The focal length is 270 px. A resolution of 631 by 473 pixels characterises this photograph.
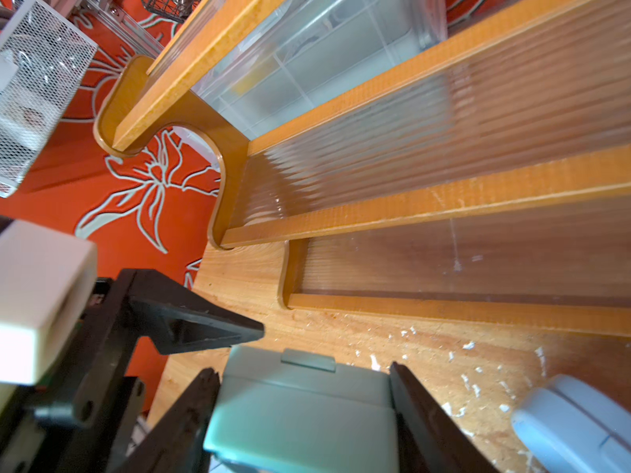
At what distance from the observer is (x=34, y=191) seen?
0.460 m

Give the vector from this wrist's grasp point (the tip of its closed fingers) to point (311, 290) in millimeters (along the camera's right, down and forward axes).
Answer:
(-4, 29, 317)

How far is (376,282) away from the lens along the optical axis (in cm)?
35.4

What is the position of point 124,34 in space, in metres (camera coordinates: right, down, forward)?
(-0.431, -0.424, 0.564)

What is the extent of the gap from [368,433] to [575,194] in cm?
14.3

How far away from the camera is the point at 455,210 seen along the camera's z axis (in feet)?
0.540

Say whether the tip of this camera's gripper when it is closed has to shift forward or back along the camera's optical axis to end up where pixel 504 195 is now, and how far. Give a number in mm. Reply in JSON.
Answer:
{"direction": "forward", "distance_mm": 55}

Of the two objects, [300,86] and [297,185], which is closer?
[297,185]

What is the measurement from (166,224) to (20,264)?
0.623 meters

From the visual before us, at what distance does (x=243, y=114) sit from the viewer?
0.382 meters

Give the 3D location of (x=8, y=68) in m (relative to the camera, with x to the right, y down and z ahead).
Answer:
(-0.414, -0.211, 0.331)

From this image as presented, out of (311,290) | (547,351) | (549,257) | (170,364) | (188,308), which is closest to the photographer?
(188,308)

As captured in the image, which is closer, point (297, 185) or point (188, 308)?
point (188, 308)

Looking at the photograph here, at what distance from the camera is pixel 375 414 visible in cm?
8.5

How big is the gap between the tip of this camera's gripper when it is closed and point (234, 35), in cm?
14.9

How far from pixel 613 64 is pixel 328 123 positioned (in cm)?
19.9

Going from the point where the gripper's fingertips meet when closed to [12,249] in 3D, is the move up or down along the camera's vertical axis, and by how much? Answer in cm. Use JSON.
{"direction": "up", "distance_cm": 4.4}

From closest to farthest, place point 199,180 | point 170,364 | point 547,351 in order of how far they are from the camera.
1. point 547,351
2. point 170,364
3. point 199,180

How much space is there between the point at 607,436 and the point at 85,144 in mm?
779

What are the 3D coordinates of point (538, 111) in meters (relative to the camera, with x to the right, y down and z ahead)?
(0.133, -0.070, 0.163)

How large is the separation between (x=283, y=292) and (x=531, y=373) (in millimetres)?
284

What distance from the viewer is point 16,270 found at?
0.082 m

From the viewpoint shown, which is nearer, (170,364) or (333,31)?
(333,31)

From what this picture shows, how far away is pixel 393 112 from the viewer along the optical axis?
0.233m

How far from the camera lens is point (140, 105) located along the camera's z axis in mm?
199

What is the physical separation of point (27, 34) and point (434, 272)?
621 mm

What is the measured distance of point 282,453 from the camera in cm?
7.7
